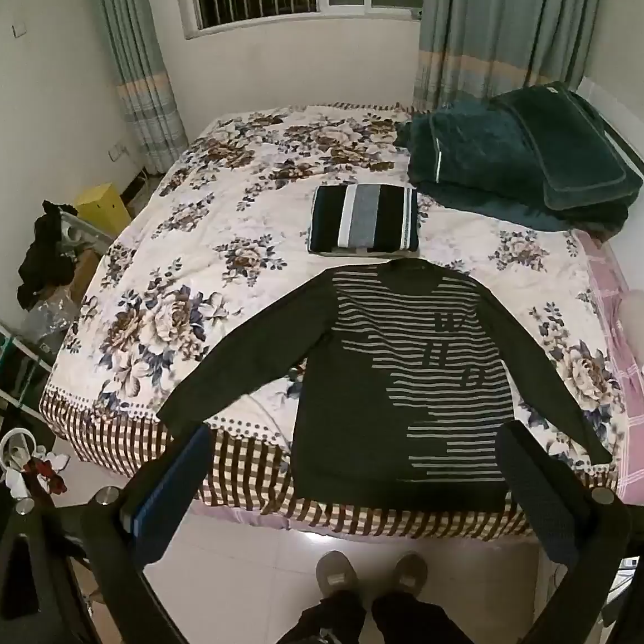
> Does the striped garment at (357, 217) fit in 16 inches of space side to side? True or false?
True.
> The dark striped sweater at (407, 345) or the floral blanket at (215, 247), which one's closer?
The dark striped sweater.
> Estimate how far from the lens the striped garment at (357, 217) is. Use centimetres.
90.2 centimetres.
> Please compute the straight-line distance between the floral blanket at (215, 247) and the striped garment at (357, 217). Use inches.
17.2 inches.
